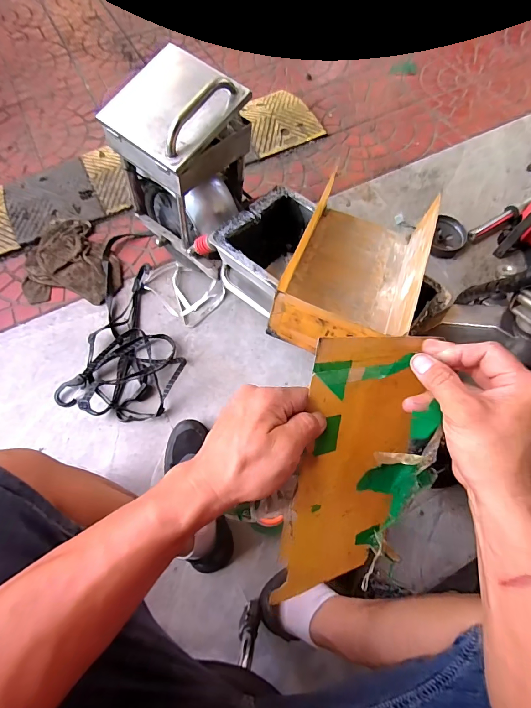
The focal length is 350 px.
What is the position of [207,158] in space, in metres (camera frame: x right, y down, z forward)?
(-0.103, -0.346, 0.615)

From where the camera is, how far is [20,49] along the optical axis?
152.0 centimetres

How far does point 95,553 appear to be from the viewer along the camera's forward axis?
0.256 meters

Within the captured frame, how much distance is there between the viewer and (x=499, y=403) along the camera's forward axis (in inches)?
10.62

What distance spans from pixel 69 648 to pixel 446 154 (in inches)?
53.41

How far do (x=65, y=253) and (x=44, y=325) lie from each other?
205mm

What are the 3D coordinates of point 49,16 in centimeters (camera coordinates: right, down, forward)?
(-100.1, -156.9, 161.5)

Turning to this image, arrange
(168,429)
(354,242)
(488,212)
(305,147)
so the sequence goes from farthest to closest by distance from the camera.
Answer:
(305,147), (488,212), (168,429), (354,242)

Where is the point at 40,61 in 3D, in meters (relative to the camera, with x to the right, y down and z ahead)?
(-0.944, -1.227, 1.457)

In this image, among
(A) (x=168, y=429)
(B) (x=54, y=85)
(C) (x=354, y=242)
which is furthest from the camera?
(B) (x=54, y=85)

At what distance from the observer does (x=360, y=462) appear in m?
0.399

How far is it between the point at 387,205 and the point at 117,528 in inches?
40.11

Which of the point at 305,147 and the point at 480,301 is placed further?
the point at 305,147

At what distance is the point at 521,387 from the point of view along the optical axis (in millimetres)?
275

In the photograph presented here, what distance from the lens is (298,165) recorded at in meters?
1.084

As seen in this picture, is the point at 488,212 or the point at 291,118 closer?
the point at 488,212

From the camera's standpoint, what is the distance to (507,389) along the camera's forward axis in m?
0.280

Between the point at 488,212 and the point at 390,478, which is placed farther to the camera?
the point at 488,212

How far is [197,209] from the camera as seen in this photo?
69.8cm

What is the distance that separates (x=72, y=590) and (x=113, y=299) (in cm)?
74.8

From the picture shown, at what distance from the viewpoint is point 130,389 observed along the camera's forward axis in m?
0.798

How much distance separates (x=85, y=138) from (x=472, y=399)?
4.830 feet

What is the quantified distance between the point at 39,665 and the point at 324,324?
1.338ft
